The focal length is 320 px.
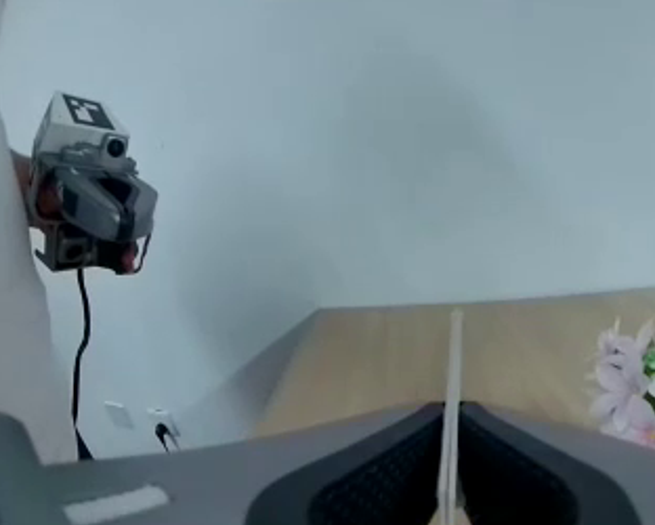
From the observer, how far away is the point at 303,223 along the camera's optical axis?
72.3 centimetres

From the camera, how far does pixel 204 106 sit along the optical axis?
27.88 inches

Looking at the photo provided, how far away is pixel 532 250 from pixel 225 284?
2.415ft

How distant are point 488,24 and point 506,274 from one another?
0.57 metres

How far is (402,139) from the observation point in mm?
622

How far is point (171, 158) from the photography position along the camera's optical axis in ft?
2.49

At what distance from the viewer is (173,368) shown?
945 mm

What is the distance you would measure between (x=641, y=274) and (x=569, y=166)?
379 mm

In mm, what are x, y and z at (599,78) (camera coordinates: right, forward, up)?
(575, 469, 433)

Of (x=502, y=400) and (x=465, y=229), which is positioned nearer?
(x=502, y=400)

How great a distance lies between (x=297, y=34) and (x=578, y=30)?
0.63 metres

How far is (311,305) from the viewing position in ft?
2.54

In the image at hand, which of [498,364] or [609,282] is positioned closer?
[498,364]

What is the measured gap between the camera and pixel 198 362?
915 millimetres

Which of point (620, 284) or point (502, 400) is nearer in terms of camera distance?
point (502, 400)

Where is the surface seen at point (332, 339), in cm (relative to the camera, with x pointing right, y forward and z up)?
(0.7, 63.9, -15.1)

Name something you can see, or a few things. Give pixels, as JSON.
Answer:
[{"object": "card", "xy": [452, 408]}]

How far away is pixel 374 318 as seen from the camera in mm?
694
